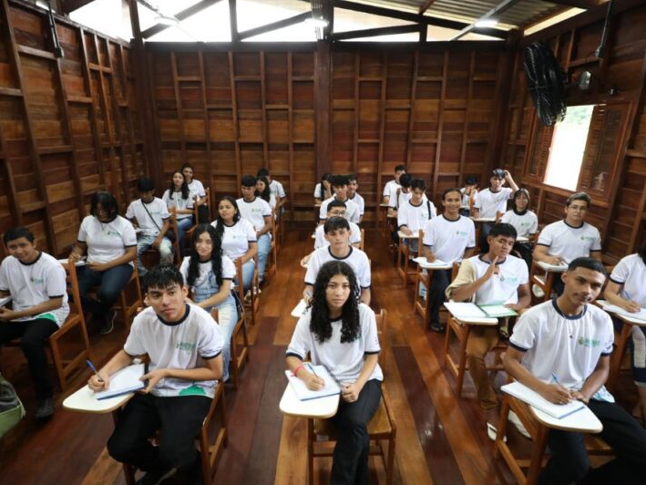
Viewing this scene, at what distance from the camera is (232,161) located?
811 cm

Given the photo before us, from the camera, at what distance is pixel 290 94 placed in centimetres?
771

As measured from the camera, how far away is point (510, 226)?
3.08m

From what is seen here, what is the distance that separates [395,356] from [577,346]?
5.75 feet

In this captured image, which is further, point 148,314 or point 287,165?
point 287,165

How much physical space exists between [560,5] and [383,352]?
5937mm

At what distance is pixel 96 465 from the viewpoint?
8.06 feet

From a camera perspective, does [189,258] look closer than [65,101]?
Yes

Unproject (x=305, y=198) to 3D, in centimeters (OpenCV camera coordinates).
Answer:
(-37, -89, 826)

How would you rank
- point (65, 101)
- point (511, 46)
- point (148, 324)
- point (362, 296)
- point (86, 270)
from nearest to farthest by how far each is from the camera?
1. point (148, 324)
2. point (362, 296)
3. point (86, 270)
4. point (65, 101)
5. point (511, 46)

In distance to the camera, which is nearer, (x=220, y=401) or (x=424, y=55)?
(x=220, y=401)

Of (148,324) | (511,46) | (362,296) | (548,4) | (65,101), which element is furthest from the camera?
(511,46)

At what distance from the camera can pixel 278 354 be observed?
3.75 m

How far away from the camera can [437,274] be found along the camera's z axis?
4.20 m

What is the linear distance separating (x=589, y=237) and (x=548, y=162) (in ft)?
8.11

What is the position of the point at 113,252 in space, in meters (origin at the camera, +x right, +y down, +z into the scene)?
(-2.27, 0.11, 4.24)

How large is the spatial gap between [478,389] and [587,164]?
12.5 feet

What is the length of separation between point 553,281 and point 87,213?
5961 mm

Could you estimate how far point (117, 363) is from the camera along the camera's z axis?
87.3 inches

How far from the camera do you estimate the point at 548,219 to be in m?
6.04

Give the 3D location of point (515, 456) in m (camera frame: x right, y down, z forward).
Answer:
(1.27, 1.42, 2.53)

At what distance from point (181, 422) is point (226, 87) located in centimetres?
702

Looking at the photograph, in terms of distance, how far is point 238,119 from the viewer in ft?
26.0
